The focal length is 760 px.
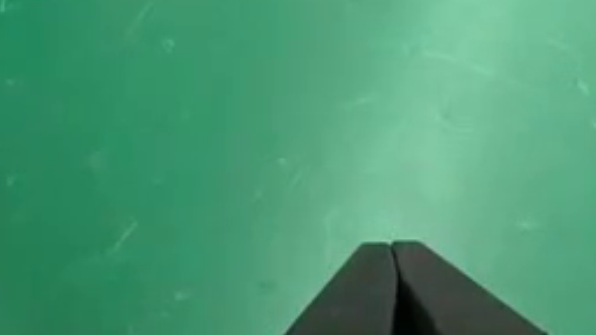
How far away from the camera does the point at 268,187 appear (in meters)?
0.173

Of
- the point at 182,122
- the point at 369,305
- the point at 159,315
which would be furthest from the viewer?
the point at 182,122

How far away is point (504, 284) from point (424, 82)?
2.22 inches

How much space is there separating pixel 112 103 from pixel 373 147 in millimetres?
64

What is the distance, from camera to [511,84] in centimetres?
19.1

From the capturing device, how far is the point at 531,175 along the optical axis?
0.582 feet

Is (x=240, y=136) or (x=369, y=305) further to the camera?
(x=240, y=136)

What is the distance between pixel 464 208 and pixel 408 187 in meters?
0.014

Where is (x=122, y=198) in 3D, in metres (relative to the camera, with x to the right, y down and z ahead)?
(-0.039, 0.007, 0.170)

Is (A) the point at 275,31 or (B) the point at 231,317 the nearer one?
(B) the point at 231,317

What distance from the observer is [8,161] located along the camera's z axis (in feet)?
0.570

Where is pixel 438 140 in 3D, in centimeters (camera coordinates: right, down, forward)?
(3.4, -0.7, 18.2)

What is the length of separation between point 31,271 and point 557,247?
4.49 inches

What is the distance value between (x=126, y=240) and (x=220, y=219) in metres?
0.020

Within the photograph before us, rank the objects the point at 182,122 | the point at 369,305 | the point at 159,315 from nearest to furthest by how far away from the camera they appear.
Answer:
the point at 369,305
the point at 159,315
the point at 182,122

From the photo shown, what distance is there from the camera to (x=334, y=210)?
0.170 meters

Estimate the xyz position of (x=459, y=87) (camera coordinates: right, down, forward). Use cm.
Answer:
(4.1, -2.1, 19.0)

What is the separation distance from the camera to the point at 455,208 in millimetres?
172

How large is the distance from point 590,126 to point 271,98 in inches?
3.15

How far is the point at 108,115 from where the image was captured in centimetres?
18.1

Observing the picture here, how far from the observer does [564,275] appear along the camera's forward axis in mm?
164

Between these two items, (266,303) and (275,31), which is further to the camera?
(275,31)

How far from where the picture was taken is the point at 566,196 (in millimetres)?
174
